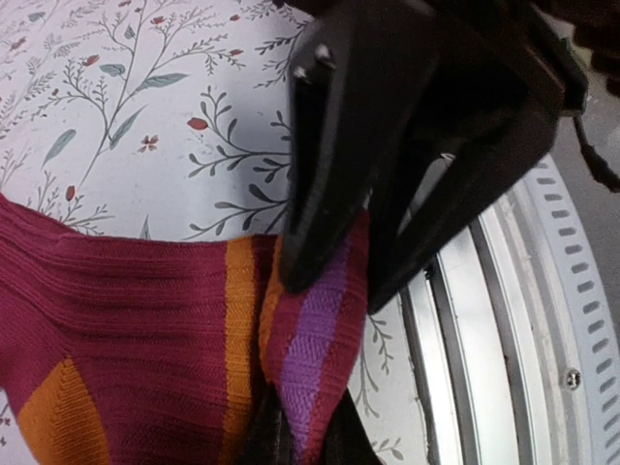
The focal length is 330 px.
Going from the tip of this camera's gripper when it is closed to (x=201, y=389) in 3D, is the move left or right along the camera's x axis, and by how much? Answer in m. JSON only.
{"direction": "left", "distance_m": 0.032}

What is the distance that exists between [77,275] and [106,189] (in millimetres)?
48

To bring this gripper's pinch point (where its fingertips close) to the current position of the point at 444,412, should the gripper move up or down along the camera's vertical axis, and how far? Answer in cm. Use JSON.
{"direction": "down", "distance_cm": 1.8}

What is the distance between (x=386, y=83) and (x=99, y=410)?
4.79 inches

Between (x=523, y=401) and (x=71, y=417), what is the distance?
17.4 cm

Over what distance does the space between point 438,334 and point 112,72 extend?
22.1 cm

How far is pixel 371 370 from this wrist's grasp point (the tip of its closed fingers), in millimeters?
28

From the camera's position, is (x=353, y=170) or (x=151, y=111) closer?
(x=353, y=170)

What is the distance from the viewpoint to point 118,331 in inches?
3.64

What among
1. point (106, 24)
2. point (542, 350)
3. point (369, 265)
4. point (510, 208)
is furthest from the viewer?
point (106, 24)

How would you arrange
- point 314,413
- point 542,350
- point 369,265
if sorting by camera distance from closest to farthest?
point 314,413 < point 369,265 < point 542,350

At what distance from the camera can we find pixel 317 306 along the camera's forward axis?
0.082 meters

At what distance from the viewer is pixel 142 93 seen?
0.506 ft

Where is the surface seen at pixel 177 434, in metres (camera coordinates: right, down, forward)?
(-0.038, 0.061, 0.079)

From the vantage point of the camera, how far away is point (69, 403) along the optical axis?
3.11 inches

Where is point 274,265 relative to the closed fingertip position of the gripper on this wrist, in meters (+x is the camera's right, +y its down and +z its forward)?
(-0.010, -0.040, 0.007)

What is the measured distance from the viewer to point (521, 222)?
0.468ft

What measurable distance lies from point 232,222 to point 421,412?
0.341 ft

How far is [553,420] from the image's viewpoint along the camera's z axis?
10.2 centimetres

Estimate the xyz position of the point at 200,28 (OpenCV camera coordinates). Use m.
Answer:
(-0.070, -0.131, 0.183)

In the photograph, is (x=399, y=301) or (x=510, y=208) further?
(x=510, y=208)

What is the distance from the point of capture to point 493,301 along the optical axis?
4.97 inches

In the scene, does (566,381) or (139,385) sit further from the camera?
(566,381)

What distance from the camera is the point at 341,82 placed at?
0.062 meters

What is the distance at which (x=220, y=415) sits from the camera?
85 millimetres

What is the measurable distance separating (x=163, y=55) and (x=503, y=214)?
0.210m

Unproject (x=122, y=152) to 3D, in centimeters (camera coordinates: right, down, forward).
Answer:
(-8.8, -3.6, 13.7)
